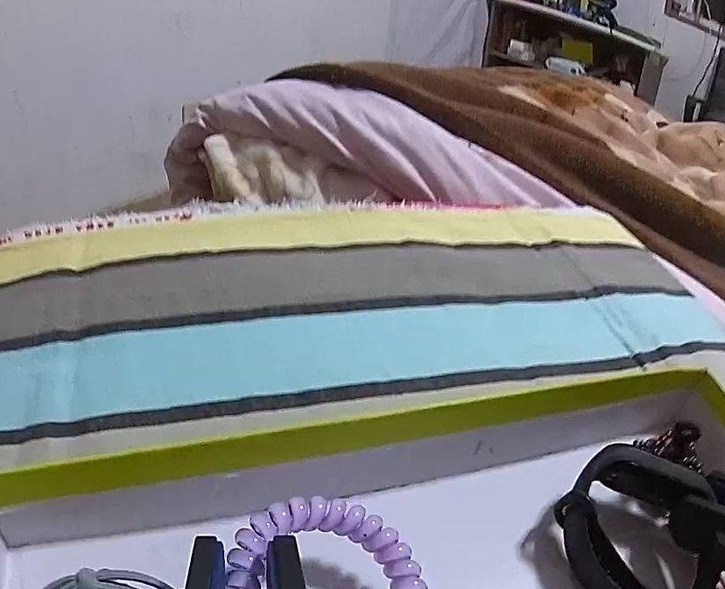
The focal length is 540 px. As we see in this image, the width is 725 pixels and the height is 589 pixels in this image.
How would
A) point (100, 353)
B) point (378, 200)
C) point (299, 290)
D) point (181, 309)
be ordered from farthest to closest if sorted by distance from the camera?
point (378, 200)
point (299, 290)
point (181, 309)
point (100, 353)

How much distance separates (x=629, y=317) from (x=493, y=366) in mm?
112

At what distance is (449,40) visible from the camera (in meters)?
1.983

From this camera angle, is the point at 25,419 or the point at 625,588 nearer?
the point at 625,588

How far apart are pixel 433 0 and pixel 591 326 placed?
1.906 meters

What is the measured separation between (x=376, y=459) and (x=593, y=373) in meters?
0.138

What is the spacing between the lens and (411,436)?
0.157 metres

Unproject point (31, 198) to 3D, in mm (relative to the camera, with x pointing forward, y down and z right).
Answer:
(1010, -246, -701)

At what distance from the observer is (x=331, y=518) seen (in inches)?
5.01

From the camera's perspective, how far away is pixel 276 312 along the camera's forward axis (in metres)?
0.236

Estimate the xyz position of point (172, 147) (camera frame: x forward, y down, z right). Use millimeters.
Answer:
(624, -191, -225)

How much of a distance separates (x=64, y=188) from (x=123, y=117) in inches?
8.44

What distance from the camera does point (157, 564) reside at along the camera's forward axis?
12.8 centimetres

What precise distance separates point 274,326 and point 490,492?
0.369 feet

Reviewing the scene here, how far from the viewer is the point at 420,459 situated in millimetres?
163

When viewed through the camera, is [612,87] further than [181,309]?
Yes

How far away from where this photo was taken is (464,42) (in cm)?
207.2

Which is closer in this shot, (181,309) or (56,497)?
(56,497)

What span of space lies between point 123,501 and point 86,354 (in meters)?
0.091

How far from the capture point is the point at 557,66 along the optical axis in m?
2.044

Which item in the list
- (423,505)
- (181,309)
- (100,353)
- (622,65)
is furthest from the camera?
(622,65)

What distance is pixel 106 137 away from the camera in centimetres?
110.3

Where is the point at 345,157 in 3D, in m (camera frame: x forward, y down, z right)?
(0.528, -0.137, -0.013)
